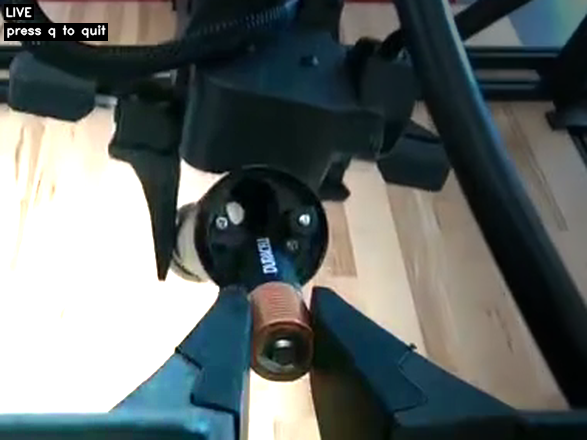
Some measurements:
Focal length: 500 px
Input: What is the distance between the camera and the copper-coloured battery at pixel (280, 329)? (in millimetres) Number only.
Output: 96
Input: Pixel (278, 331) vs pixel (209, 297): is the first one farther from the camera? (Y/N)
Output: N
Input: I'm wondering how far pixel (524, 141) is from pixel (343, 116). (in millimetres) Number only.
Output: 484
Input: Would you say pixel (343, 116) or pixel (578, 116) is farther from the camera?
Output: pixel (578, 116)
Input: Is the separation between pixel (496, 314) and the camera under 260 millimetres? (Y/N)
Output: N
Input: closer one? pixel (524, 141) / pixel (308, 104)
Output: pixel (308, 104)
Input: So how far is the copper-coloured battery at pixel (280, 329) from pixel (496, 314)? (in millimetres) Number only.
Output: 409
